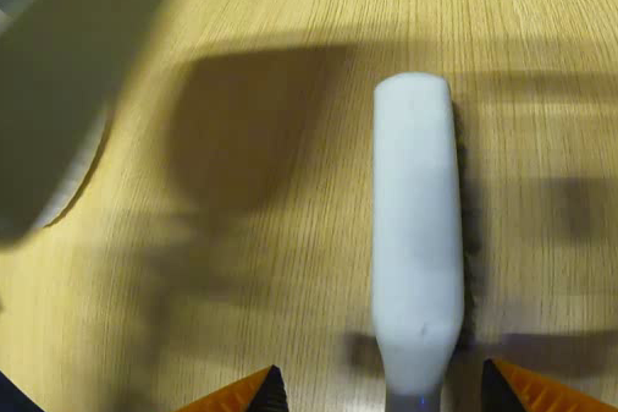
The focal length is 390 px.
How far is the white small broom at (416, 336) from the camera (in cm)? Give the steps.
True span ≈ 3.2 cm
Edges: (373, 336), (459, 337)
Span in pixels = √((459 - 373)² + (337 - 336)²) = 86 px
Depth = focal length × true span / span in pixels = 390 × 3.2 / 86 = 14.5 cm
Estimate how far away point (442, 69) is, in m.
0.214
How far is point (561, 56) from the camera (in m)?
0.195
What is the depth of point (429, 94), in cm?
16.4
